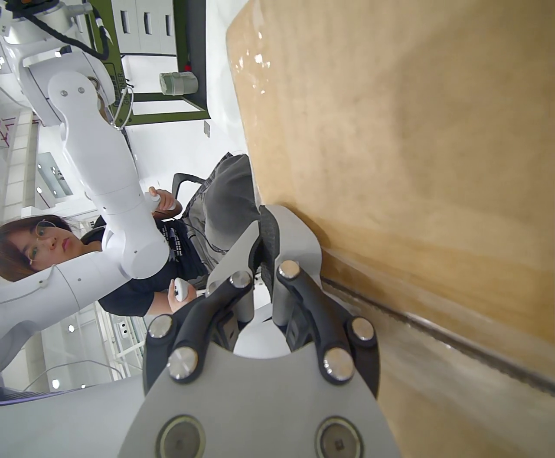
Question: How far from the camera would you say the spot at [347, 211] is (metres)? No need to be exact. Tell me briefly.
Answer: In camera coordinates, the spot at [347, 211] has a depth of 0.10 m.

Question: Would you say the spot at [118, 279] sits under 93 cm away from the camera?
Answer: Yes

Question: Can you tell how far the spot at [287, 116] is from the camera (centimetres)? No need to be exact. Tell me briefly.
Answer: In camera coordinates, the spot at [287, 116] has a depth of 11 cm.

